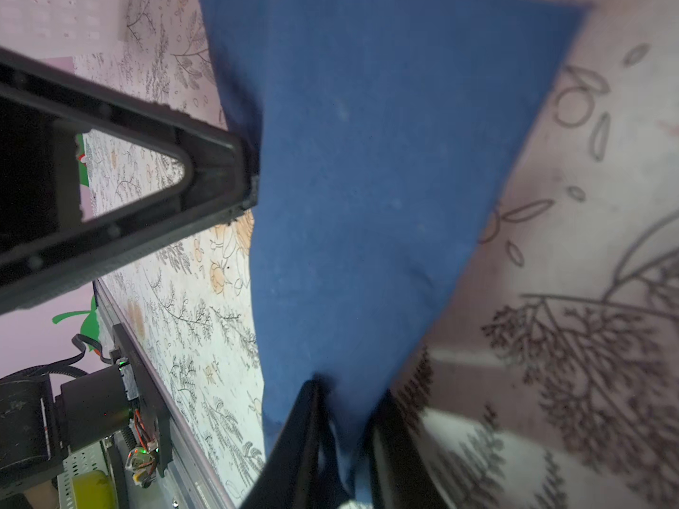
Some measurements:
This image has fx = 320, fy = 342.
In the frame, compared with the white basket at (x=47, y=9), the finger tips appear lower.
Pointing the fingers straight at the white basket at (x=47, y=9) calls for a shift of 18.3 cm to the left and 10.6 cm up.
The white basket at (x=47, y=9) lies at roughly 19.9 cm from the camera.
